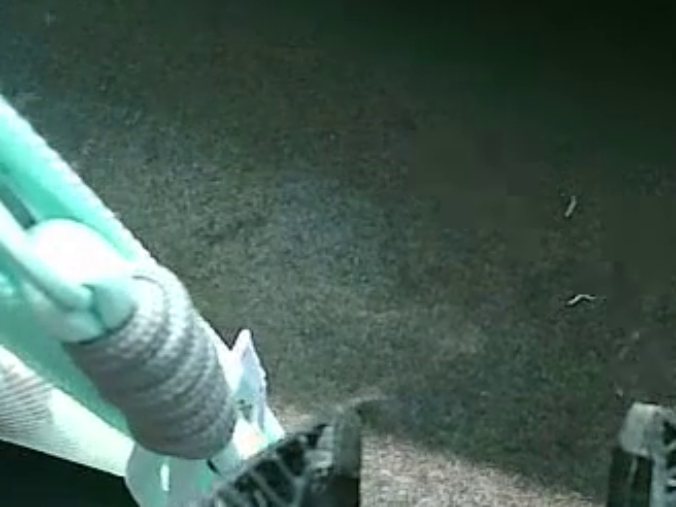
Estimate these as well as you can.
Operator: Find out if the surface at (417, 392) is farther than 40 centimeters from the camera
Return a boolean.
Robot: false
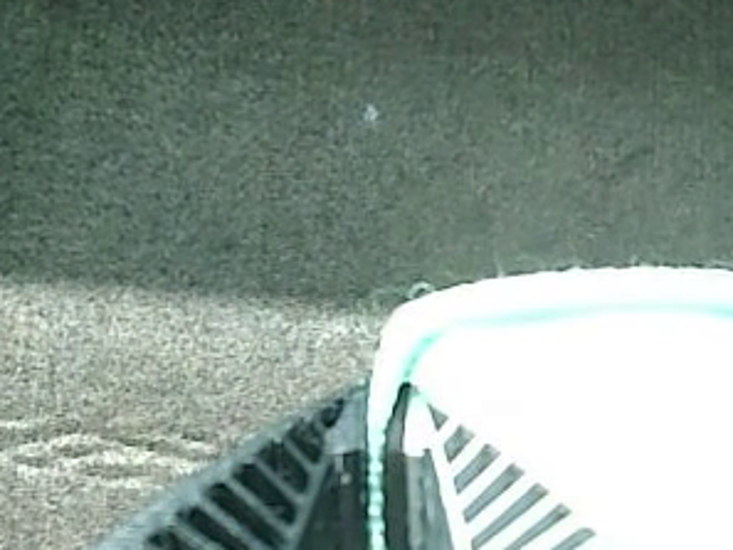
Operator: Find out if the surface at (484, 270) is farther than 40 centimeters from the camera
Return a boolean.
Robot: false
